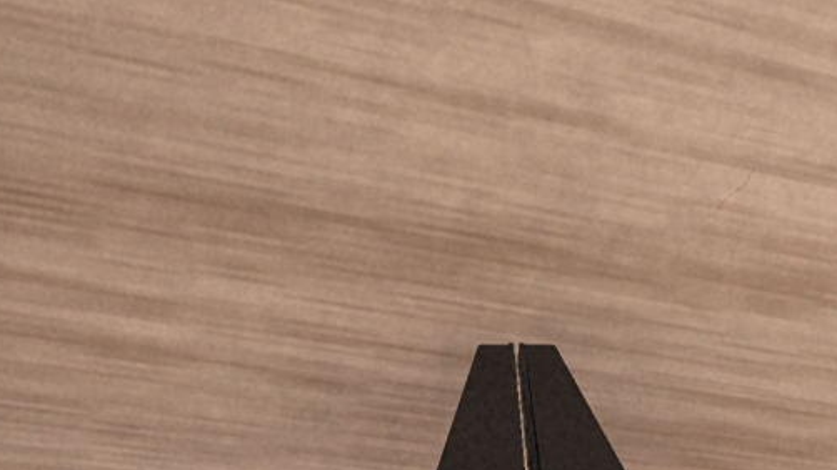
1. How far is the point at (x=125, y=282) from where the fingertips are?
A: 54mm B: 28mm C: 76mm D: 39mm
C
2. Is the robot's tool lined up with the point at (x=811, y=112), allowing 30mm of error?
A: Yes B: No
B
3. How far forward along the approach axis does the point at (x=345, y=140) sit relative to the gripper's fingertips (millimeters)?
20mm
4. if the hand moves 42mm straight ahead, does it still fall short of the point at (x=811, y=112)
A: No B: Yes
A
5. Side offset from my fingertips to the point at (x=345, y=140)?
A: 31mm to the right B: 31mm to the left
B
